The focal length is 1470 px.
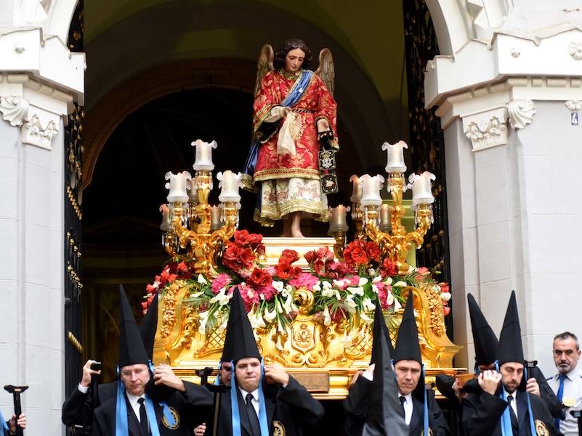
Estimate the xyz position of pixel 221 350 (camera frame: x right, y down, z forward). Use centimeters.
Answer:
(-60, 113, 1261)

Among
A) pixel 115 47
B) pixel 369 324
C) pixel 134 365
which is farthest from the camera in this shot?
pixel 115 47

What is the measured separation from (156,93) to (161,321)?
7337 mm

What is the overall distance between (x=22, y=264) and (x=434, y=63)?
4.20 meters

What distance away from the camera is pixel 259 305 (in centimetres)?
1269

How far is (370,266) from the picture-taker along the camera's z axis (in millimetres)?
13315

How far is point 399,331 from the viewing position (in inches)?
412

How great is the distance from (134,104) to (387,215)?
22.4 feet

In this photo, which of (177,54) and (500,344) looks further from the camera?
(177,54)

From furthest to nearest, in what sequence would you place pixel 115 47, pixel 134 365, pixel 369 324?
1. pixel 115 47
2. pixel 369 324
3. pixel 134 365

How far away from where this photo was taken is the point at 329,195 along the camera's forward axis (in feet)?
65.0

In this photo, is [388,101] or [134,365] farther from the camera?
[388,101]

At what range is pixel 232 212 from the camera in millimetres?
12897

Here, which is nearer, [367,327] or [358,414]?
[358,414]

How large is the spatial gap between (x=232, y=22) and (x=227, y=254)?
7033 millimetres

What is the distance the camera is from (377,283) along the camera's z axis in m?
13.0

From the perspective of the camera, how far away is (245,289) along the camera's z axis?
500 inches

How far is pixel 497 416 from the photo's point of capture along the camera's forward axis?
10.3 metres

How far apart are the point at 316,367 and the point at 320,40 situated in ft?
24.1

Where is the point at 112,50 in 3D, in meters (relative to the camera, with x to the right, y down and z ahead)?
(-2.27, -2.14, 18.76)

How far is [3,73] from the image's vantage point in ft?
41.4

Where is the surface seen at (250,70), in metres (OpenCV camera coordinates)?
(-0.54, -1.98, 19.70)

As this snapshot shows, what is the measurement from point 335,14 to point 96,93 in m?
3.25
